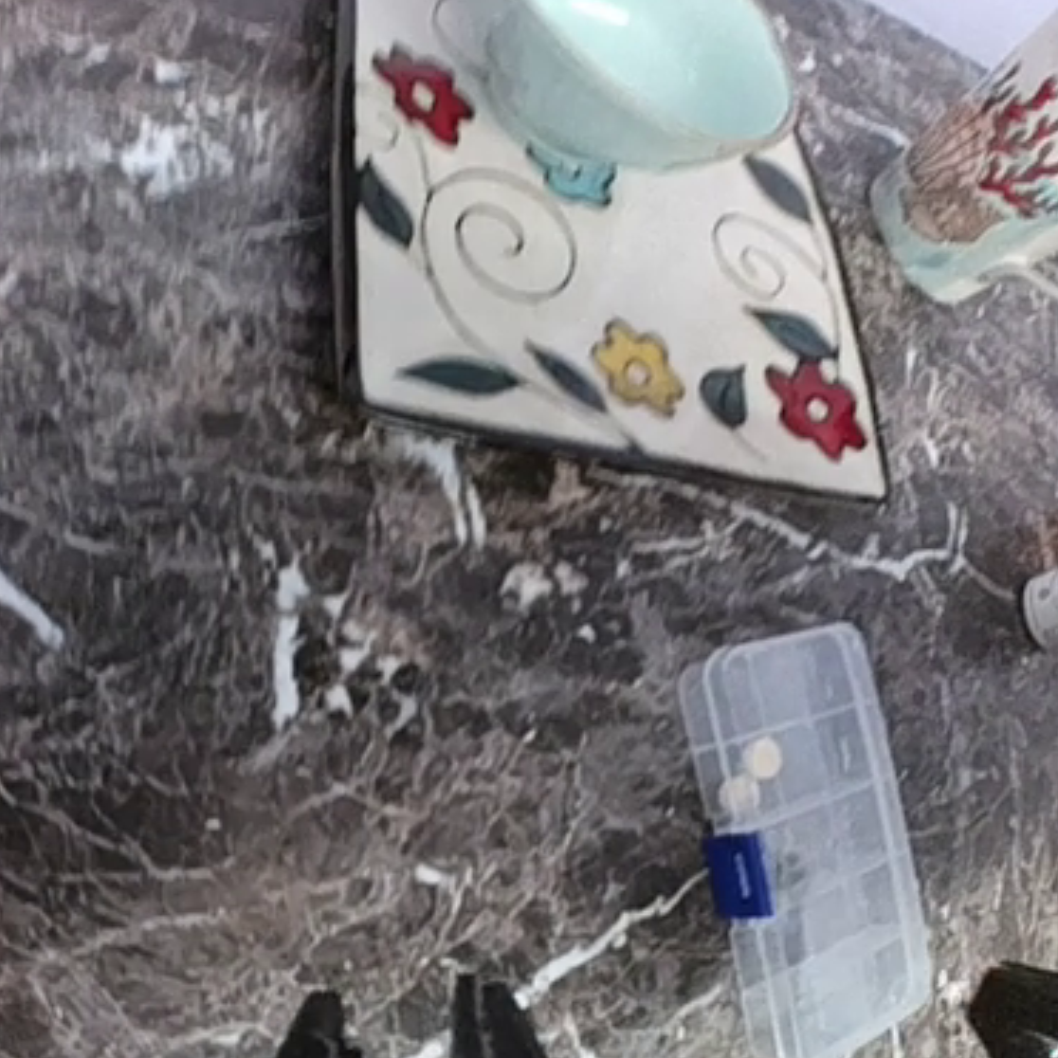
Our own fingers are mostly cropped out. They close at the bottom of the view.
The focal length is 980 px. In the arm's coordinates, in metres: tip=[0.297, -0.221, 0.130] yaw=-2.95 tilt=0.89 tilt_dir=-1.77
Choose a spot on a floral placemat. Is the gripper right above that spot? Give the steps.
Floral placemat: at (649, 319)
Spot straight below the gripper: (174, 949)
Error right in the image: about 0.140 m
Error up in the image: about 0.186 m
Image right, in the arm's axes = (cos(yaw), sin(yaw)) = (cos(-2.95), sin(-2.95)) = (-0.982, -0.190)
Image up, in the arm's axes = (-sin(yaw), cos(yaw)) = (0.190, -0.982)
Move = error right * image right + error up * image up = 0.140 * (-0.982, -0.190) + 0.186 * (0.190, -0.982) = (-0.102, -0.209) m
Goal = tip + move = (0.297, -0.221) + (-0.102, -0.209) = (0.195, -0.430) m
Distance to move = sqrt((-0.102)^2 + (-0.209)^2) = 0.233 m
Lined up (within 0.02 m)? 0.233 >= 0.02, so no
